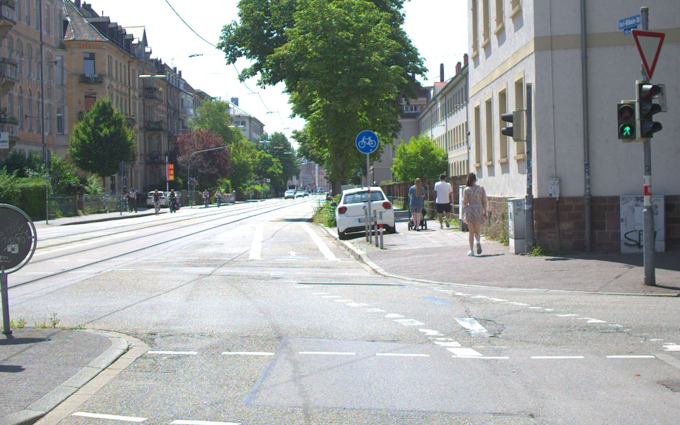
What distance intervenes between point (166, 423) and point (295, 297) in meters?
9.00

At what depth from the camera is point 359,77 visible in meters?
50.9

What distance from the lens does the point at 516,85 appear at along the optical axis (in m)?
27.4

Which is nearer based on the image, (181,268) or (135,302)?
(135,302)

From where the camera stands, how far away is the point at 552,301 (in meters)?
16.3

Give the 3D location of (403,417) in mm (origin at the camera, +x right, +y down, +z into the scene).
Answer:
(435, 1399, 8377)

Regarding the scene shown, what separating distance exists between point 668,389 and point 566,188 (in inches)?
538

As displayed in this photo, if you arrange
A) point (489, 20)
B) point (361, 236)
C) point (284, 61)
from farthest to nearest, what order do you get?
point (284, 61) → point (361, 236) → point (489, 20)

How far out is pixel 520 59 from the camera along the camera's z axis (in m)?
26.4

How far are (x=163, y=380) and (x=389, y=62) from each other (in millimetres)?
41940

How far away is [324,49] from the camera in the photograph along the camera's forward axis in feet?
168

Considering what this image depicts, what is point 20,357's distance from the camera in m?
10.6

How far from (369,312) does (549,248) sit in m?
9.20

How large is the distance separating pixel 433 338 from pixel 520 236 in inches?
567

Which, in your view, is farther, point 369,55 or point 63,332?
point 369,55

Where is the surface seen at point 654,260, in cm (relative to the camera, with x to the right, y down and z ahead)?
(546, 84, 2113)

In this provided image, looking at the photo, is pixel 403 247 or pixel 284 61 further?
pixel 284 61

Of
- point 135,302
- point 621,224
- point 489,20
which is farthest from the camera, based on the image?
point 489,20

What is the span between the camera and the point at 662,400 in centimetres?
901

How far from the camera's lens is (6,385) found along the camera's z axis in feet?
30.3

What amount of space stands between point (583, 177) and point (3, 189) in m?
38.7

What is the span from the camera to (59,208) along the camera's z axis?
58883 mm

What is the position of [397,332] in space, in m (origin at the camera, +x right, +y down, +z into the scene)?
(0.61, 1.26, 12.91)
